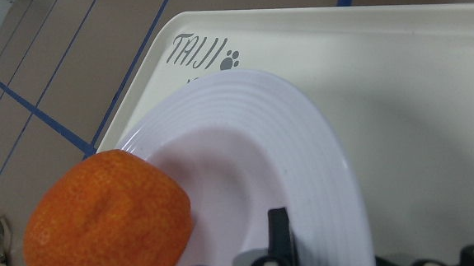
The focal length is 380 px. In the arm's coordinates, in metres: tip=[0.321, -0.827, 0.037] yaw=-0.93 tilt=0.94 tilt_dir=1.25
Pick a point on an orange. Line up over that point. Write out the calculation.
Orange: pixel (109, 231)
Spot straight below the gripper: (325, 247)
Gap right in the picture ≈ -0.047 m
Gap up in the picture ≈ -0.001 m
Picture right, in the arm's axes = (cos(yaw), sin(yaw)) = (cos(-0.93), sin(-0.93)) = (0.598, -0.802)
Picture up, in the arm's axes = (-sin(yaw), cos(yaw)) = (0.802, 0.598)
Move = gap right × picture right + gap up × picture up = -0.047 × (0.598, -0.802) + (-0.001) × (0.802, 0.598) = (-0.029, 0.037) m
Target = tip + move = (0.321, -0.827) + (-0.029, 0.037) = (0.292, -0.790) m
Distance to move = √((-0.029)² + 0.037²) = 0.047 m
Lined up before the move (within 0.02 m)? 0.047 ≥ 0.02, so no
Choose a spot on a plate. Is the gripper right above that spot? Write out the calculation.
Plate: pixel (244, 142)
Spot straight below the gripper: (325, 247)
Gap right in the picture ≈ 0.004 m
Gap up in the picture ≈ 0.027 m
Picture right, in the arm's axes = (cos(yaw), sin(yaw)) = (cos(-0.93), sin(-0.93)) = (0.598, -0.802)
Picture up, in the arm's axes = (-sin(yaw), cos(yaw)) = (0.802, 0.598)
Move = gap right × picture right + gap up × picture up = 0.004 × (0.598, -0.802) + 0.027 × (0.802, 0.598) = (0.024, 0.013) m
Target = tip + move = (0.321, -0.827) + (0.024, 0.013) = (0.345, -0.814) m
Distance to move = √(0.024² + 0.013²) = 0.027 m
Lined up (within 0.02 m)? 0.027 ≥ 0.02, so no
